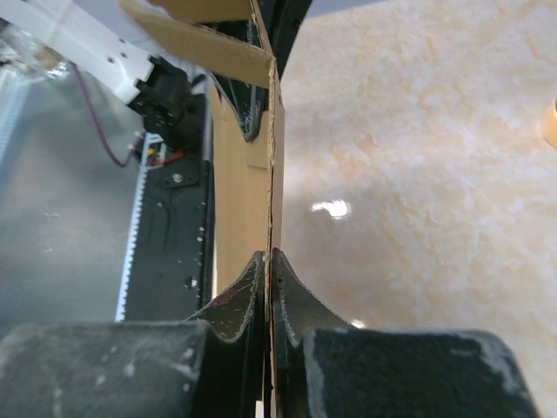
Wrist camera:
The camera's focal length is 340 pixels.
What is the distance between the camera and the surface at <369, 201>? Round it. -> roughly 48 cm
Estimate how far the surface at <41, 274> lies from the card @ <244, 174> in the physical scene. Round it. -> roughly 49 cm
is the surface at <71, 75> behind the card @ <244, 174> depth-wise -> yes
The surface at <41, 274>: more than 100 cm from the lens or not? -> no
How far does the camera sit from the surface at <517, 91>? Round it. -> roughly 50 cm
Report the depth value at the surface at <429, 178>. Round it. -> roughly 48 cm
